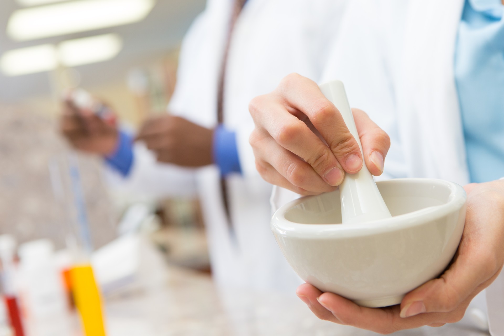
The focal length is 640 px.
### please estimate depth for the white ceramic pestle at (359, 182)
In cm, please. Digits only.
50.5

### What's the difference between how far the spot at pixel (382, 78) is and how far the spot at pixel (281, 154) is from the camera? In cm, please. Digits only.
11.0

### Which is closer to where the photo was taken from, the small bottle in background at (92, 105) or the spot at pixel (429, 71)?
spot at pixel (429, 71)

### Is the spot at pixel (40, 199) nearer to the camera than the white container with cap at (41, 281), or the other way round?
white container with cap at (41, 281)

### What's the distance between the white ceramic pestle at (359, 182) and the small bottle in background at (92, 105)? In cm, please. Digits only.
55.4

